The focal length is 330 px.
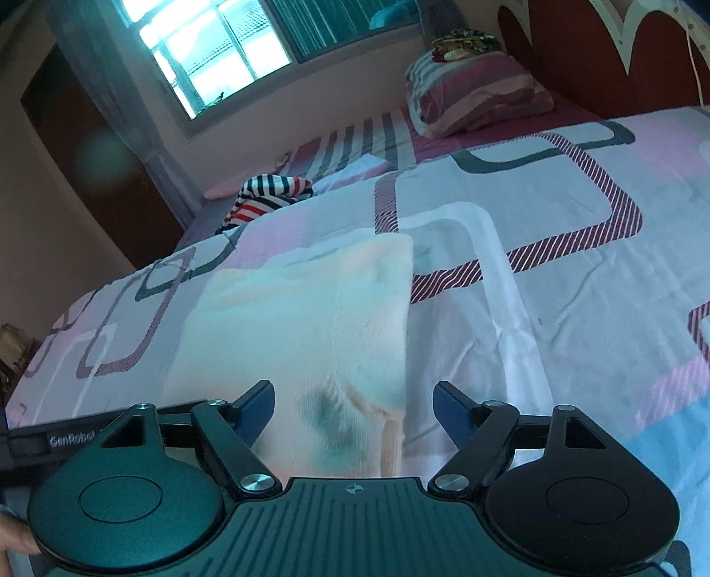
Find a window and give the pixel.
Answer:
(231, 53)

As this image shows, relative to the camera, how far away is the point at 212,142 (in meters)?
1.77

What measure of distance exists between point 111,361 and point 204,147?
1875mm

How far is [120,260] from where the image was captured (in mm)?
2427

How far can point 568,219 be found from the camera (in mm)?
228

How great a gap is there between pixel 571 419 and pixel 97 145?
2732 millimetres

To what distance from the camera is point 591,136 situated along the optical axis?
292 mm

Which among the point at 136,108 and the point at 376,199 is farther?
the point at 136,108

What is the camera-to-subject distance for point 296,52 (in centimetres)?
143.9

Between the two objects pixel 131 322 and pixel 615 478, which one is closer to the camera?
pixel 615 478

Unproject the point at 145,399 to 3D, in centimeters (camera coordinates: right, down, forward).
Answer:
(-22.8, 10.0, 29.6)

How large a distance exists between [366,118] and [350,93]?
173 millimetres

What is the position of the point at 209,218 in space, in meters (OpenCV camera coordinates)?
(-0.738, -0.442, 1.511)

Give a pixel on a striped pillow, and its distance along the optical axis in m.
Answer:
[479,93], 0.915 m

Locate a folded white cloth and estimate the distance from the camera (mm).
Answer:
(355,171), 1041 mm

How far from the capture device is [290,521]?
0.152 ft

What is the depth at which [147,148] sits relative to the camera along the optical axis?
1.64m

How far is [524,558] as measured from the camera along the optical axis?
0.04 meters

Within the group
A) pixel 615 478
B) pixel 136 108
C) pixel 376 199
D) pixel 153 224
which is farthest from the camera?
pixel 153 224

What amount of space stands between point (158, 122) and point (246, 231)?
1.95 metres
